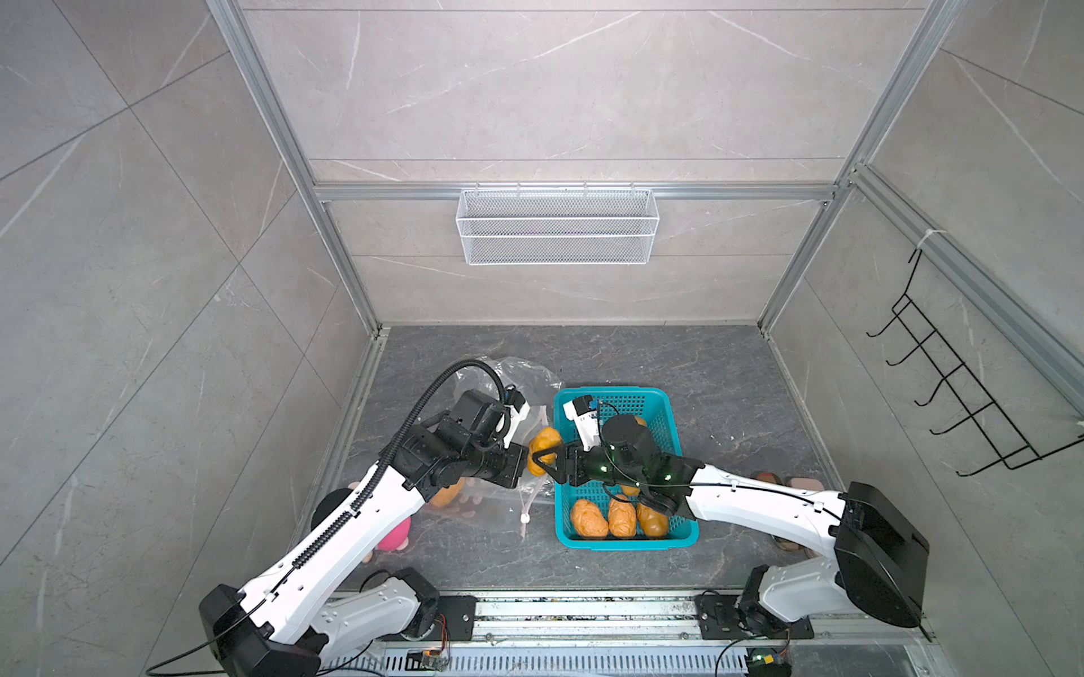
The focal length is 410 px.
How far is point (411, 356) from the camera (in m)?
1.163
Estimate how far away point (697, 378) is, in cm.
111.3
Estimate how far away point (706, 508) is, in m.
0.558
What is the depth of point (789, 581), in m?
0.587
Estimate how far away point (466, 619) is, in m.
0.746
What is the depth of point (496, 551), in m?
0.829
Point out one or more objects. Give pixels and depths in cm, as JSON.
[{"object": "metal base rail", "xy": [513, 634], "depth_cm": 74.3}, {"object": "black wire hook rack", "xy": [912, 317], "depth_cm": 78.8}]
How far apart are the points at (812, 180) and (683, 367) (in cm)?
52.7
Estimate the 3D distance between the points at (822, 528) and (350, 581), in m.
0.805
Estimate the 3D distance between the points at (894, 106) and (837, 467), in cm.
77.9
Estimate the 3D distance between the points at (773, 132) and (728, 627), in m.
0.972
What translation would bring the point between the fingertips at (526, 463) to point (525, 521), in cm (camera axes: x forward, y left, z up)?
-1.1, 0.0, -9.9
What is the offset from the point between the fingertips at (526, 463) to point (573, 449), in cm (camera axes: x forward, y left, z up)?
-5.6, -8.0, 3.7
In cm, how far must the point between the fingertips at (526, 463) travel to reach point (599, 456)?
13.7
